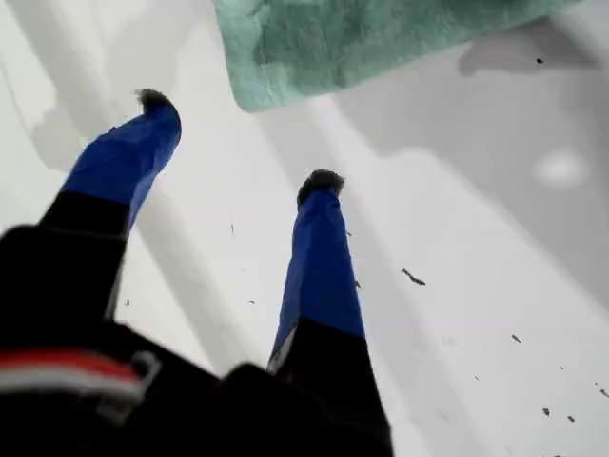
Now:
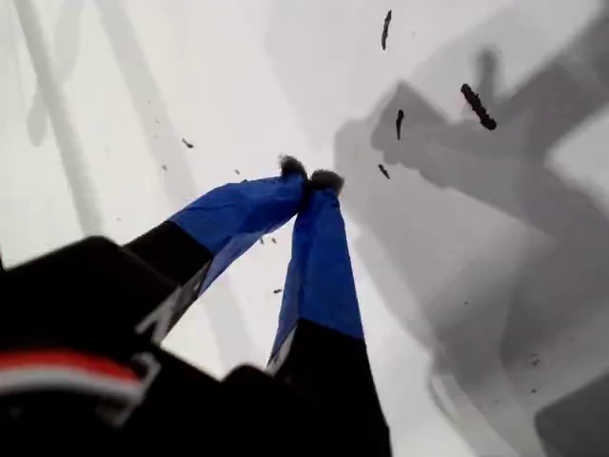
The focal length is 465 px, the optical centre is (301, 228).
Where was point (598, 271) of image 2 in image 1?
out of view
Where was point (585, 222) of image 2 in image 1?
out of view
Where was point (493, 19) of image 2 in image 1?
out of view
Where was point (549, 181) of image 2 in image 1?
out of view
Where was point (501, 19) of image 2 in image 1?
out of view
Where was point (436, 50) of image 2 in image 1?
out of view
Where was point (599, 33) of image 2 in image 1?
out of view
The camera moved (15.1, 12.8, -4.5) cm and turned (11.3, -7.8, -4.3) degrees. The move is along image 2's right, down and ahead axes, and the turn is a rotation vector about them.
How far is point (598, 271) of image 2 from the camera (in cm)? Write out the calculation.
Match in image 1: out of view, so can't triangulate
Depth ≈ 13.1 cm
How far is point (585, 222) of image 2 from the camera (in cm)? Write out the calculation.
Match in image 1: out of view, so can't triangulate
Depth ≈ 12.9 cm
